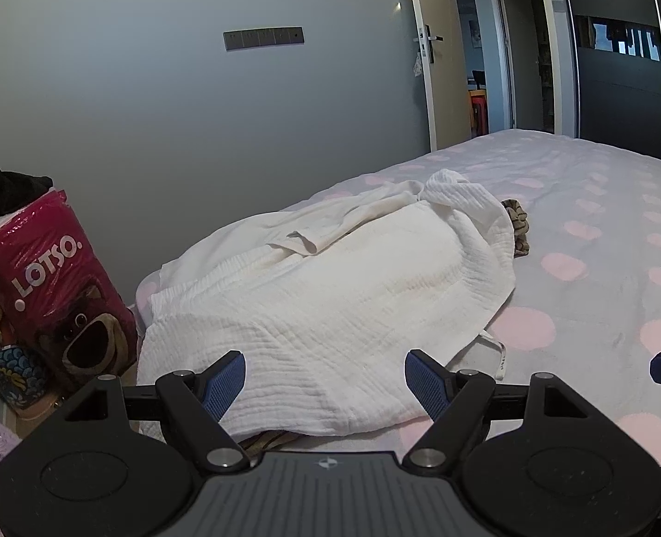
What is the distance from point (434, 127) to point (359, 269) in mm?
1922

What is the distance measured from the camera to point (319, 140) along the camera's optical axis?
5.462ft

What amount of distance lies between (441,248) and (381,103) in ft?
5.659

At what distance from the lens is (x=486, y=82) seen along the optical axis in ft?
9.933

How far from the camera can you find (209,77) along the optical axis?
123.2 centimetres

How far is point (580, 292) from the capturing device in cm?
30.8

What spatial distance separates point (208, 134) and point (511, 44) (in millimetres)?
3239

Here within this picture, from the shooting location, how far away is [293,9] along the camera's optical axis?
1308 millimetres

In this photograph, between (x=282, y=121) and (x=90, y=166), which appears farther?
(x=282, y=121)

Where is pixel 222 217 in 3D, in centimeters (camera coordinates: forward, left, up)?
(150.2, 48.5, 23.3)

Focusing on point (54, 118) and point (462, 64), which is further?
point (462, 64)

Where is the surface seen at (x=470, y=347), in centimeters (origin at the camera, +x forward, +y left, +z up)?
(27.9, -12.3, -6.9)

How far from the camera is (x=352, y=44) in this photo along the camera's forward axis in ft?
5.121

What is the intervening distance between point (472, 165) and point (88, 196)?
1.341m

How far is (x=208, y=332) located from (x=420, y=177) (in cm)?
61.5

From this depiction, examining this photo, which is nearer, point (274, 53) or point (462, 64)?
point (274, 53)

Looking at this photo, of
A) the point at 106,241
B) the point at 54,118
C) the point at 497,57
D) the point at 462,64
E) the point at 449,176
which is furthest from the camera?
the point at 497,57

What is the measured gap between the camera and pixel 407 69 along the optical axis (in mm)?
1827

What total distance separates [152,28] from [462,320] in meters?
1.480

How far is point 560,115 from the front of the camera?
1.744m

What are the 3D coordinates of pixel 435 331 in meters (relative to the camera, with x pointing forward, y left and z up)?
(0.289, -0.091, -0.055)

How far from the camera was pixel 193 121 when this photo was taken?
1269mm

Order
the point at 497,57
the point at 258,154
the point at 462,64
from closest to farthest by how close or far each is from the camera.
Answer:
the point at 258,154
the point at 462,64
the point at 497,57
